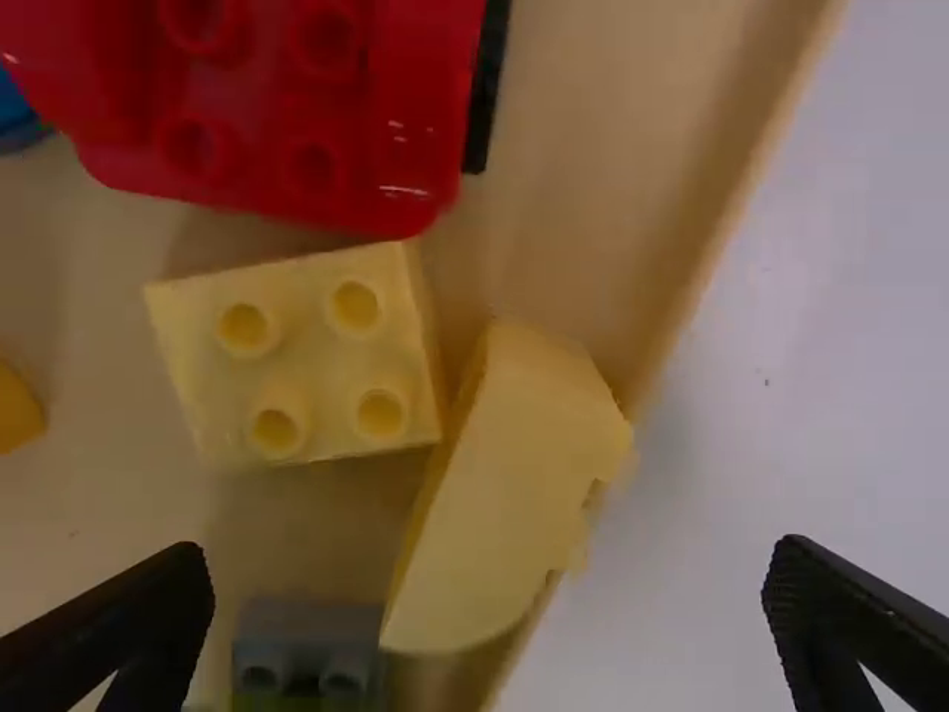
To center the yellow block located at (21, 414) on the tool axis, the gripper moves 0.09 m left and 0.02 m up.
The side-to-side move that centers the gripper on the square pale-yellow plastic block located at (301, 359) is 0.03 m left.
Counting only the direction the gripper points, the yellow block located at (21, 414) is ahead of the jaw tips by 0.02 m.
